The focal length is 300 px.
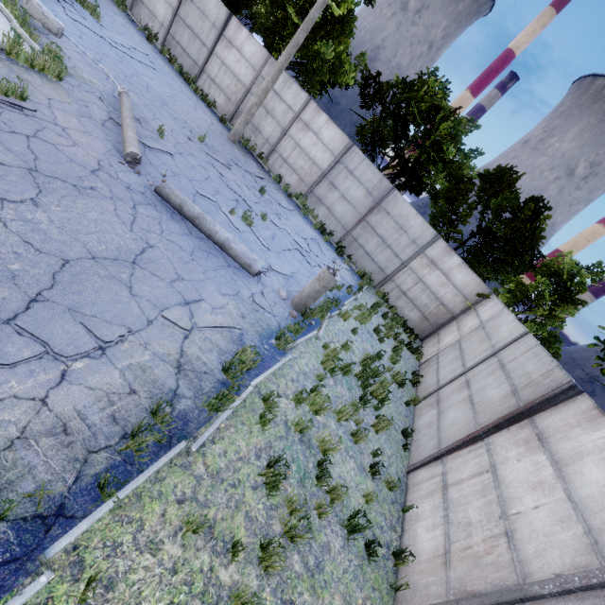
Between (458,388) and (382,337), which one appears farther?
(382,337)

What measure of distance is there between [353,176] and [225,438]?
13.2 meters

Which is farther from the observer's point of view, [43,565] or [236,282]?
[236,282]

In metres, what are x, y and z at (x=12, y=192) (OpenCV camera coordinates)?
(-4.28, -1.63, 4.47)

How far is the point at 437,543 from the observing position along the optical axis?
15.5 ft

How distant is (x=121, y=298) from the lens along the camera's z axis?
181 inches

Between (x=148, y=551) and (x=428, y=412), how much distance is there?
289 inches

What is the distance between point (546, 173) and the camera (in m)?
63.2

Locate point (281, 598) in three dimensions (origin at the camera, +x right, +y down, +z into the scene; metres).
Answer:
(-0.24, 3.40, 3.47)

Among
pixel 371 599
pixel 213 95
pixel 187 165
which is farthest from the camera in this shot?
pixel 213 95

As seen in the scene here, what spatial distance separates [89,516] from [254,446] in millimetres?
2183

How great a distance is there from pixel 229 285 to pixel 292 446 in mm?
3579

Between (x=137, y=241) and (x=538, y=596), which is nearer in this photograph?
(x=538, y=596)

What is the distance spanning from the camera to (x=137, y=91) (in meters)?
10.3

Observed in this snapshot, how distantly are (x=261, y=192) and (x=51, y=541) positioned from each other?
11286 millimetres

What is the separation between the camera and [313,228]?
14.4m

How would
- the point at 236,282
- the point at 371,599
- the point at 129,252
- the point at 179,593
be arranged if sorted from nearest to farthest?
the point at 179,593 → the point at 371,599 → the point at 129,252 → the point at 236,282

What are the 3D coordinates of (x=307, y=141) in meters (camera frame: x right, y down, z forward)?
(0.25, -7.77, 14.59)

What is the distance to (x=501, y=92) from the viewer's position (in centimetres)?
7225

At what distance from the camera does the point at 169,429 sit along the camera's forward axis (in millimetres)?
3832

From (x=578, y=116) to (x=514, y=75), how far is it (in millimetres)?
19168

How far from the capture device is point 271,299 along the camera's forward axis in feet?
24.6

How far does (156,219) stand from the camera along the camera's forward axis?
253 inches
